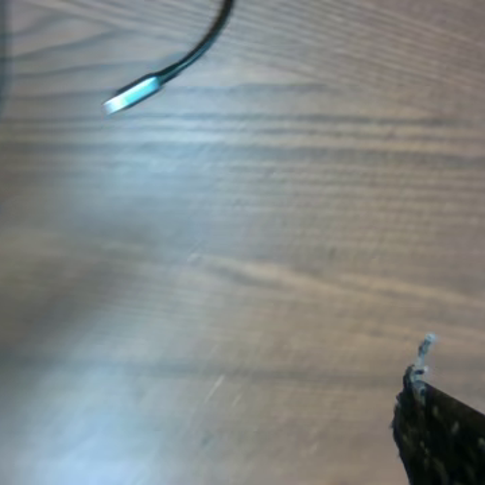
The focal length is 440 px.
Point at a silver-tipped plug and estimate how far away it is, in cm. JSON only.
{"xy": [140, 89], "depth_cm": 25.2}
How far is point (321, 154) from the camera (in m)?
0.289
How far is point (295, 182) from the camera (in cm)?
28.8
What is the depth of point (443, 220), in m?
0.322
